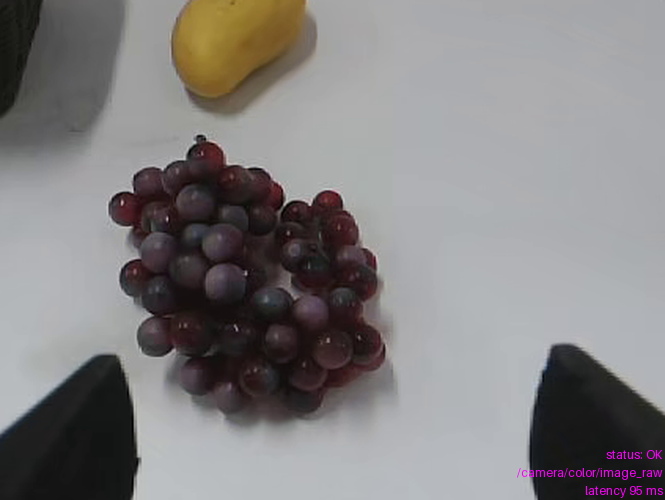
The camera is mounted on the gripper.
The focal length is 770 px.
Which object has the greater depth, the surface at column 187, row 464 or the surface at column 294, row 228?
The surface at column 294, row 228.
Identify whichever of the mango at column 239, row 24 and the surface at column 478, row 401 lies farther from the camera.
The mango at column 239, row 24.
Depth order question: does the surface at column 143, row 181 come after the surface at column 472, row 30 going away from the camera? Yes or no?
No.
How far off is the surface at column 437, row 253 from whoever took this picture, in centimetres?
~41.9cm.
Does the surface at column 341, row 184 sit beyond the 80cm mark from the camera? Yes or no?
No.
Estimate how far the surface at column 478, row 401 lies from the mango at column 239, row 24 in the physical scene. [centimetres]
~25.3cm.
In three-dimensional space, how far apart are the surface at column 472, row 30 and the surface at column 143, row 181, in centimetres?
~25.9cm.
